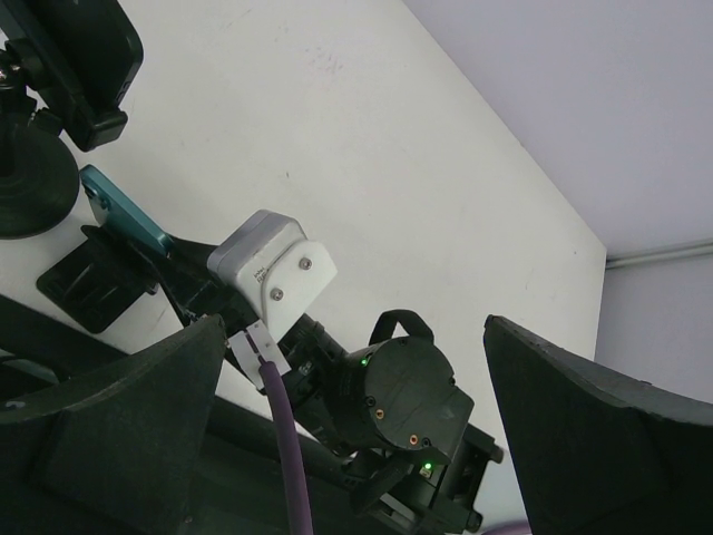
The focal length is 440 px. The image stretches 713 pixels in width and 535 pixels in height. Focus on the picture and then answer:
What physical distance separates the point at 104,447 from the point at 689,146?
99.0cm

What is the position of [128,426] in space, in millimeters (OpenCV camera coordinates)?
(-46, 30, 87)

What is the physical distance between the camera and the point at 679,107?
0.73 m

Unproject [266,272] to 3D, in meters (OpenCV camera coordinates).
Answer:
(-0.040, -0.001, 0.189)

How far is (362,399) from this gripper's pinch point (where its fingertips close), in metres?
0.07

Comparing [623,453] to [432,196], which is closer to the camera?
[623,453]

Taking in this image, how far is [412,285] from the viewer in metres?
0.65

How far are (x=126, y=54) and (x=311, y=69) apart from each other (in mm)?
418

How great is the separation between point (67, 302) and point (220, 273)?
28.1cm

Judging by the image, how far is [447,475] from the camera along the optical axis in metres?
0.27

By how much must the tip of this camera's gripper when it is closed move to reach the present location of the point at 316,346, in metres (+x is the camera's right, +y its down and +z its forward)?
(-0.024, 0.027, 0.121)

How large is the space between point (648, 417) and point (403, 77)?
72.9 centimetres

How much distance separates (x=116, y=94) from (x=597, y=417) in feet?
0.89

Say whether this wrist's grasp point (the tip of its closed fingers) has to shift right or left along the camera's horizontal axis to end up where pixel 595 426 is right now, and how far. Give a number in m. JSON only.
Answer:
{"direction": "right", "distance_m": 0.045}

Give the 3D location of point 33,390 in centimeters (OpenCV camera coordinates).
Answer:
(-27.6, 9.8, 36.6)

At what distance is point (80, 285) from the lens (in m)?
0.39

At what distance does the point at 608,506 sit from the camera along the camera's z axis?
0.249 ft

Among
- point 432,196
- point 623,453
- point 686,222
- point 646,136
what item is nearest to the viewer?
point 623,453

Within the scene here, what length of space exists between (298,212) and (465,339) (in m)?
0.34

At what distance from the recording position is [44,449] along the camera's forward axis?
0.06 metres

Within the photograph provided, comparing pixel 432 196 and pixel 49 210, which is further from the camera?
pixel 432 196

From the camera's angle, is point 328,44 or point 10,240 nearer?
point 10,240

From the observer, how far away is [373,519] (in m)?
0.55

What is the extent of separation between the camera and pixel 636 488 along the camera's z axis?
0.222 ft

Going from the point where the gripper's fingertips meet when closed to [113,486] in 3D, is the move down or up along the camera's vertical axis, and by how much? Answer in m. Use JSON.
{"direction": "down", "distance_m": 0.023}

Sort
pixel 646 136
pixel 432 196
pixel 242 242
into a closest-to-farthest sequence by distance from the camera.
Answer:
pixel 242 242 → pixel 432 196 → pixel 646 136

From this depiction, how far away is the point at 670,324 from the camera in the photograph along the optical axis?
3.054 feet
